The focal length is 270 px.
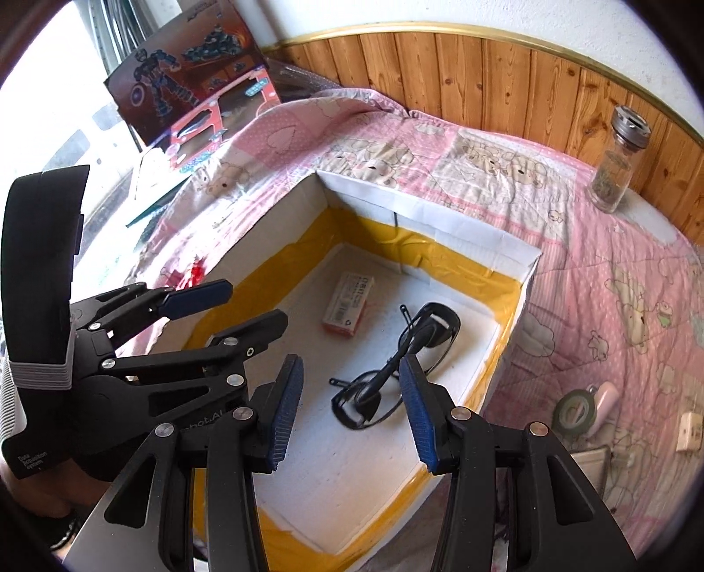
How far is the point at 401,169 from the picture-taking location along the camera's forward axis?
1.364ft

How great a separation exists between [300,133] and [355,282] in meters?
0.391

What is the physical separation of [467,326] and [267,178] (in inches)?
17.74

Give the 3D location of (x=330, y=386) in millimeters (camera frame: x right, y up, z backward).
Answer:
(-18, -96, -266)

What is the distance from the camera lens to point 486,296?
9.35 inches

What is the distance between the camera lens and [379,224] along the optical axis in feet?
0.862

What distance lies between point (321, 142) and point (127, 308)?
1.719ft

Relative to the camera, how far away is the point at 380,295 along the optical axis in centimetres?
30.4

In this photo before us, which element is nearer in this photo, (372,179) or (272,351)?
(272,351)

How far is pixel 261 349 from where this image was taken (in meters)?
0.141

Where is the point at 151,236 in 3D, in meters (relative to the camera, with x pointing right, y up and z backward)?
(-0.429, 0.121, -0.473)

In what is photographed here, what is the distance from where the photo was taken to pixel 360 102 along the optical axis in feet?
1.699

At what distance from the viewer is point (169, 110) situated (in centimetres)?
53.2

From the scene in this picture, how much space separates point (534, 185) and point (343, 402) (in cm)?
42.9

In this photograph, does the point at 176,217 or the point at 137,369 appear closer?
the point at 137,369

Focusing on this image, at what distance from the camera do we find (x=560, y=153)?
1.122 ft

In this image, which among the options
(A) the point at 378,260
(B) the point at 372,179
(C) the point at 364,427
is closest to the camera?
(C) the point at 364,427

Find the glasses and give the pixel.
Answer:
(396,365)
